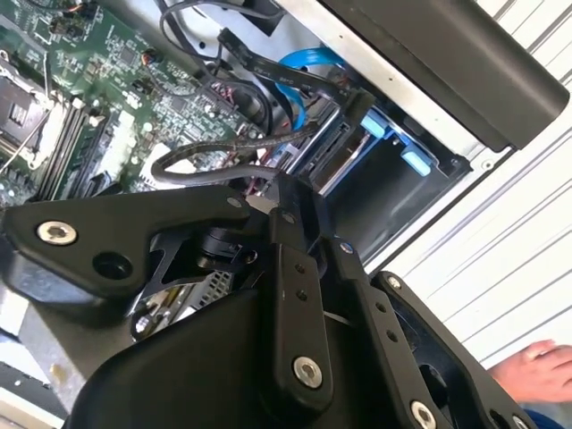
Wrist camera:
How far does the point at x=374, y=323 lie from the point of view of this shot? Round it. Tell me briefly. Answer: The depth of the point at x=374, y=323 is 8 cm.
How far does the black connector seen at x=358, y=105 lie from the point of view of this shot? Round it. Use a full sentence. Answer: The depth of the black connector seen at x=358, y=105 is 14 cm.
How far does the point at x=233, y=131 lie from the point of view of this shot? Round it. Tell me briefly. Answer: The depth of the point at x=233, y=131 is 33 cm.
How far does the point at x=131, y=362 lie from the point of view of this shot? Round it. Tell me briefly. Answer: The depth of the point at x=131, y=362 is 6 cm.
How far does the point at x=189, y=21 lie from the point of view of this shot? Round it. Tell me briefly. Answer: The depth of the point at x=189, y=21 is 31 cm.
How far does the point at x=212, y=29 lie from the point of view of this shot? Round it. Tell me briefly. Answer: The depth of the point at x=212, y=29 is 30 cm.
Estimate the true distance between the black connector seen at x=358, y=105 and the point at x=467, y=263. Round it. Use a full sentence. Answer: The real-world distance between the black connector seen at x=358, y=105 and the point at x=467, y=263 is approximately 30 cm.
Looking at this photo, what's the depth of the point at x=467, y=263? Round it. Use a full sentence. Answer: The z-distance from the camera to the point at x=467, y=263 is 37 cm.
